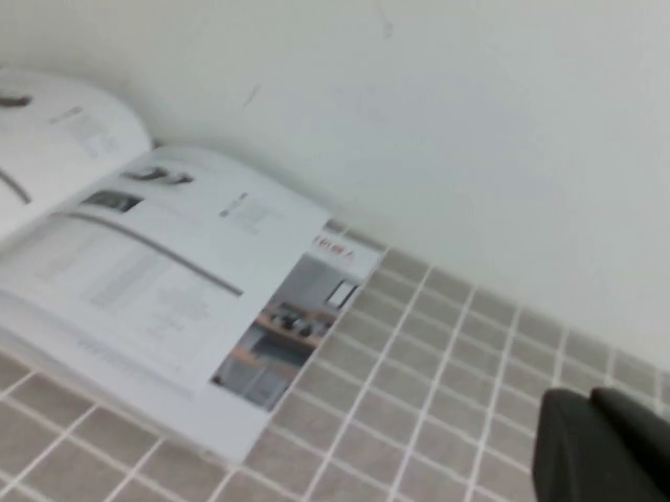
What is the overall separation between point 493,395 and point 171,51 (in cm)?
45.6

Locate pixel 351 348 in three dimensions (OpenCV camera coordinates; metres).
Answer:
(0.015, 0.069, 0.522)

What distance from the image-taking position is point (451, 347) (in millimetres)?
561

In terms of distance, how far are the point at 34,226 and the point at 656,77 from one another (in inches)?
20.03

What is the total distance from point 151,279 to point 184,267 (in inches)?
1.30

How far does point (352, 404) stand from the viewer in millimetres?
473

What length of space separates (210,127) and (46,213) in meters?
0.20

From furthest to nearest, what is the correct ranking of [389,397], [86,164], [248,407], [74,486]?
1. [86,164]
2. [389,397]
3. [248,407]
4. [74,486]

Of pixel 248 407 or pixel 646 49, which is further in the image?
pixel 646 49

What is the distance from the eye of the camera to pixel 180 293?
48.1 centimetres

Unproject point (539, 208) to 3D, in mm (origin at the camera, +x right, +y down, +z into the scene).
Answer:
(192, -53, 592)

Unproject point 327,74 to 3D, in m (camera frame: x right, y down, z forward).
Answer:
(-0.005, -0.180, 0.601)

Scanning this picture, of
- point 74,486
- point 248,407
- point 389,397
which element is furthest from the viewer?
point 389,397

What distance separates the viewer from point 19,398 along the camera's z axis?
39.4 centimetres

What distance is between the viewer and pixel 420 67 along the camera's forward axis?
0.57 m

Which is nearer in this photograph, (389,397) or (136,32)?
(389,397)

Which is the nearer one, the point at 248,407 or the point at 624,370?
the point at 248,407

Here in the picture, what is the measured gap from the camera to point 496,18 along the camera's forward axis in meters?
0.53

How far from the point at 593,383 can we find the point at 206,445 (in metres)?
0.36

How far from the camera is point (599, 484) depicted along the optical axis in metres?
0.08

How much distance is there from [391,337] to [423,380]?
0.05 meters

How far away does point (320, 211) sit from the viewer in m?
0.65

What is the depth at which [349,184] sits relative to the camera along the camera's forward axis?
0.65 meters
